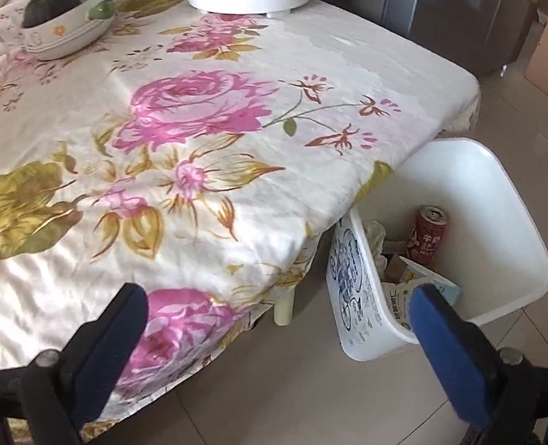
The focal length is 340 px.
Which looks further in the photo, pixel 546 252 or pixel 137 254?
pixel 546 252

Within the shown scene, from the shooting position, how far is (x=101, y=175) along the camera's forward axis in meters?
0.275

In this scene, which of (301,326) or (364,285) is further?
(301,326)

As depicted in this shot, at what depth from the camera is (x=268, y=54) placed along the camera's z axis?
14.93 inches

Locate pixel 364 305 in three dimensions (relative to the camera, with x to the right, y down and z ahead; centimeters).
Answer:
(9.6, 8.9, 33.9)

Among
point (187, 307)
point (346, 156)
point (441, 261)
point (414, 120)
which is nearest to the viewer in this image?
point (187, 307)

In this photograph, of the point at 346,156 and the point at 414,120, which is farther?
the point at 414,120

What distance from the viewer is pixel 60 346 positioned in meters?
0.189

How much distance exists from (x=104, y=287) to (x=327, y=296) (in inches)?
15.26

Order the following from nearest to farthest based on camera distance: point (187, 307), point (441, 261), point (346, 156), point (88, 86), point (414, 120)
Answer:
1. point (187, 307)
2. point (346, 156)
3. point (414, 120)
4. point (88, 86)
5. point (441, 261)

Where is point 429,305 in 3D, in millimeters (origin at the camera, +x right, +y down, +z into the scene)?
(48, 27, 95)

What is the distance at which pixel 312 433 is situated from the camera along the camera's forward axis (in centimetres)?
42.1

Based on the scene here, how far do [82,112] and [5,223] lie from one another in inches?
6.18

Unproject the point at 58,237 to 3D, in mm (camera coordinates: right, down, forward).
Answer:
(-179, 16, 237)

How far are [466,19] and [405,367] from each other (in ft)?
2.441

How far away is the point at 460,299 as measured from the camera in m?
0.445

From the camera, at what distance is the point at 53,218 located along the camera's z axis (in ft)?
0.810

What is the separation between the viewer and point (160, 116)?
1.017 feet

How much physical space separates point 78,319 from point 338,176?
228 mm

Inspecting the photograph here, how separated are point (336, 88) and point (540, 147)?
834 mm

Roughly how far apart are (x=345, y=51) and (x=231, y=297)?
339mm

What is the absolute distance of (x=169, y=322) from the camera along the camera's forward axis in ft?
0.723

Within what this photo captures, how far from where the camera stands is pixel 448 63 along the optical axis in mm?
388
